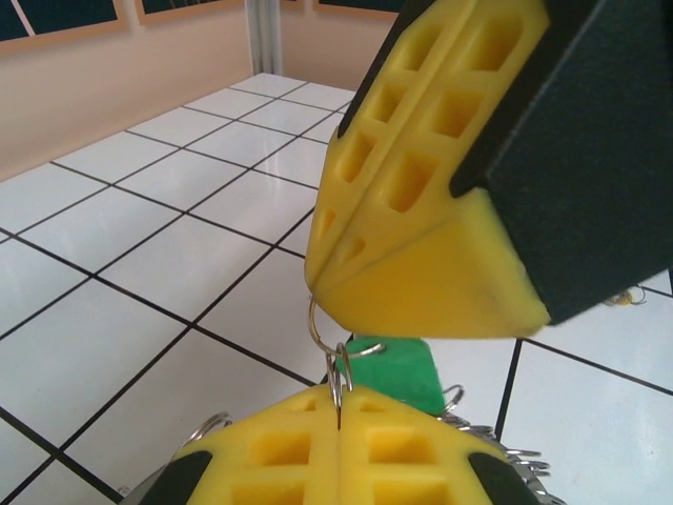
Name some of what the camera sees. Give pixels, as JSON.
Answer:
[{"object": "green key", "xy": [394, 368]}]

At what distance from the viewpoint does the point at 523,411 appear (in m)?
0.239

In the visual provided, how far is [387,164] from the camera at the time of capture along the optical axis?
0.073 metres

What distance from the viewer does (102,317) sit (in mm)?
286

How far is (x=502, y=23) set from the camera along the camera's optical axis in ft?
0.210

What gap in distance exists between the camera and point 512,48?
62 mm

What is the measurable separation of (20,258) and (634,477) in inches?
17.25

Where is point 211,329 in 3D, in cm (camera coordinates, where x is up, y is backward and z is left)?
(-5.1, -28.0, 8.3)

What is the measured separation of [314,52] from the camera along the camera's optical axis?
0.724 metres

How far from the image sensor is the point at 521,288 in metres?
0.064

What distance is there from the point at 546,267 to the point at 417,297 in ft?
0.066

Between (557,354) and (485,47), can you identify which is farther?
(557,354)

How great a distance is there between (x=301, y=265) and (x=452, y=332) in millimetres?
263

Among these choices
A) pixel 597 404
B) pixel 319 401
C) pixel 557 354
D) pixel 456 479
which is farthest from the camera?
pixel 557 354

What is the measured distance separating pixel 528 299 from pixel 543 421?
21.1cm

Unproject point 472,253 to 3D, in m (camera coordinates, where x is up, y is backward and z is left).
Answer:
(0.000, -0.059, -0.020)

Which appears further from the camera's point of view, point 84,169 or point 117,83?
point 117,83

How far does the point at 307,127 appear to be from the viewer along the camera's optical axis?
54.7 cm
